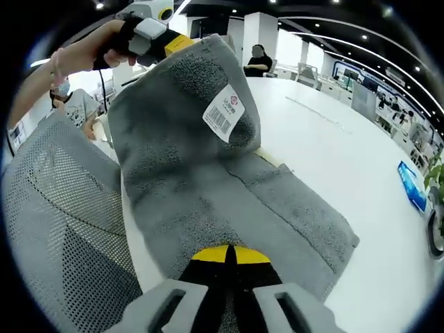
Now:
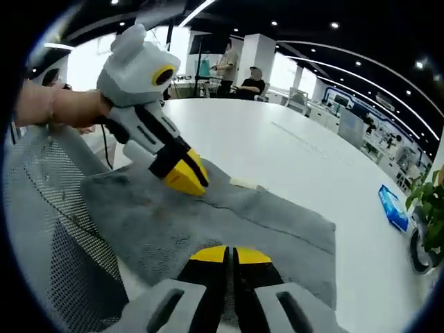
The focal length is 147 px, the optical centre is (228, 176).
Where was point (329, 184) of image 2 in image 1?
[352, 160]
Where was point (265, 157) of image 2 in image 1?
[285, 132]
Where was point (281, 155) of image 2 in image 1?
[301, 129]
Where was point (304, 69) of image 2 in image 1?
[310, 44]
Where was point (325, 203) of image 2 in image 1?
[351, 180]
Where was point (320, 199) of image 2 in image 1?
[346, 175]
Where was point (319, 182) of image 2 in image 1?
[343, 158]
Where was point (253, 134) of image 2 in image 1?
[269, 109]
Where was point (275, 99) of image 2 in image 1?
[283, 75]
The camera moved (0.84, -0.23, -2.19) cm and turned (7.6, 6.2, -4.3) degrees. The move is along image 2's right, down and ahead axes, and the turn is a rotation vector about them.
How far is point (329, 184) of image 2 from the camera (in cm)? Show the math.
Same point in image 1: (352, 160)
Lens distortion: too large to triangulate
Depth by eye ≈ 27.8 cm
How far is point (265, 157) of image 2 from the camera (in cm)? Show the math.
Same point in image 1: (285, 132)
Lens distortion: too large to triangulate
Depth by eye ≈ 31.6 cm
